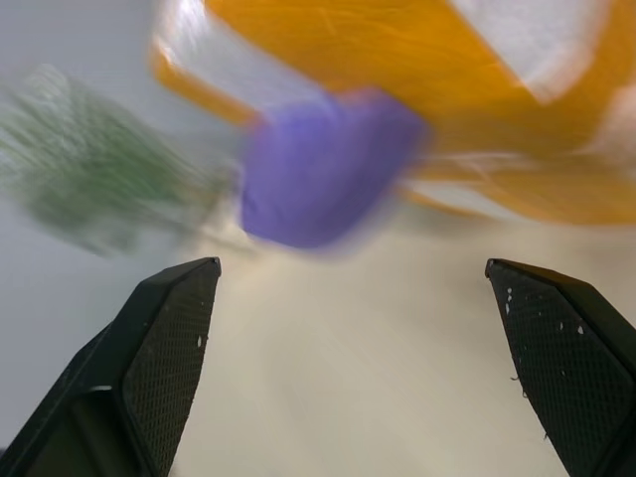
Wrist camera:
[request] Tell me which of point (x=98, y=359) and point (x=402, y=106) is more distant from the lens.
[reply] From the camera's viewpoint, the farther of point (x=98, y=359) and point (x=402, y=106) is point (x=402, y=106).
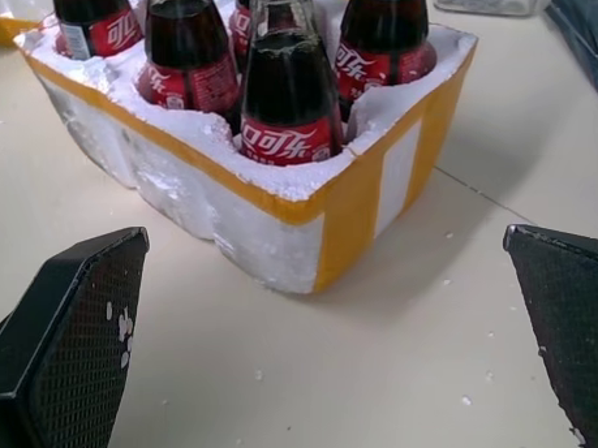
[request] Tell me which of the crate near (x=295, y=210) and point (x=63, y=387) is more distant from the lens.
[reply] From the camera's viewpoint, the farther of the crate near (x=295, y=210) and point (x=63, y=387) is the crate near (x=295, y=210).
